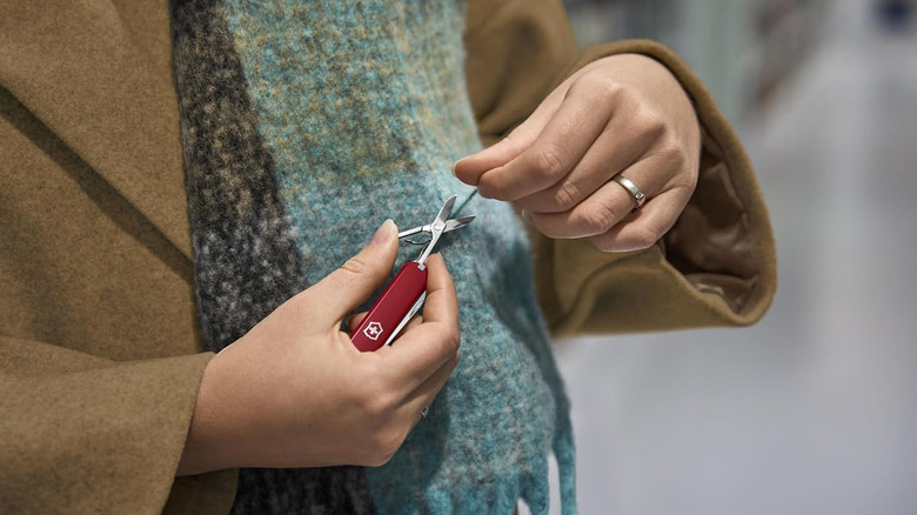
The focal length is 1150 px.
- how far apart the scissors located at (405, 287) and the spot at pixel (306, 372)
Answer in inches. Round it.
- approx. 3in
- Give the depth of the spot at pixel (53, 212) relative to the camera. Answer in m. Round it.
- approx. 0.57m
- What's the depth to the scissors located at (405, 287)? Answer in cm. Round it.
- approx. 58cm
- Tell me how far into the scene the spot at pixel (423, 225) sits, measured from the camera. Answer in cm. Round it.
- approx. 60cm
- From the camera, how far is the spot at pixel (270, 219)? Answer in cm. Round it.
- approx. 59cm
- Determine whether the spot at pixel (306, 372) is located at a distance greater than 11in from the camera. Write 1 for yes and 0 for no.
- 1
